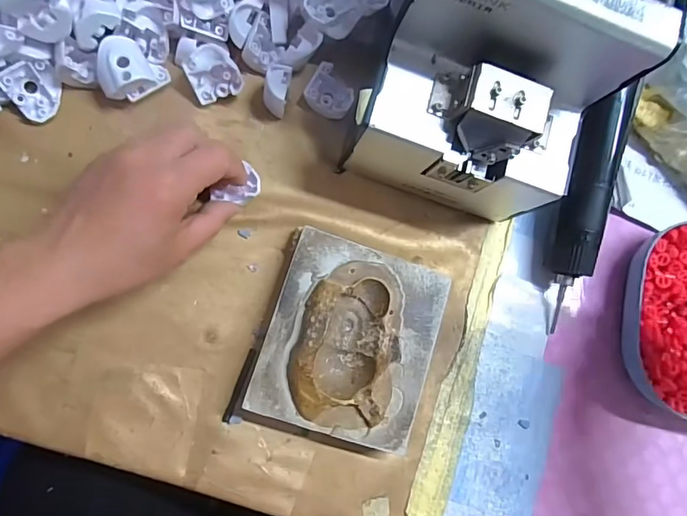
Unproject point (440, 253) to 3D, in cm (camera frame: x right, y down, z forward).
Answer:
(6.8, -0.3, 33.7)

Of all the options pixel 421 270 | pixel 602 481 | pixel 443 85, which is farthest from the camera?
pixel 602 481

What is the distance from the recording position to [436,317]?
30.8cm

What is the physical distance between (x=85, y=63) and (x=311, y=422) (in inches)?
10.35

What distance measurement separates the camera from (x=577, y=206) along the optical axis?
0.333 meters

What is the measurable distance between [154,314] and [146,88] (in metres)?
0.142

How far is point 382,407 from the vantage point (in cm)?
29.2

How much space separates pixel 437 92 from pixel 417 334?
0.146m

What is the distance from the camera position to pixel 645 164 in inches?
15.10

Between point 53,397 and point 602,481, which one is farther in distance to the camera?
point 602,481

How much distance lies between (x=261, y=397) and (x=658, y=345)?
281 mm

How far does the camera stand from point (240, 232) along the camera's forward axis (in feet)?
1.027

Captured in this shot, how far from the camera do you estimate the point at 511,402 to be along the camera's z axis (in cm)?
33.5

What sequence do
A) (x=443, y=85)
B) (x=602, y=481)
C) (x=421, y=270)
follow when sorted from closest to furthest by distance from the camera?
(x=443, y=85)
(x=421, y=270)
(x=602, y=481)

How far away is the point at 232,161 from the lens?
0.871 feet

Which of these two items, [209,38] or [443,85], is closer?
[443,85]

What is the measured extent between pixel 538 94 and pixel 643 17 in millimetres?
54

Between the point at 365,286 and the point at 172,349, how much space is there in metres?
0.125

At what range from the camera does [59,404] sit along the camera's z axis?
0.911ft

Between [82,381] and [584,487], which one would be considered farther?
[584,487]

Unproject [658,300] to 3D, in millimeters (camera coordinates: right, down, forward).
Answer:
(226, 31, 346)

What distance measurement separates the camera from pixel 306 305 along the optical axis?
0.954 feet

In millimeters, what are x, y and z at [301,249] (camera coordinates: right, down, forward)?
(-26, -5, 297)
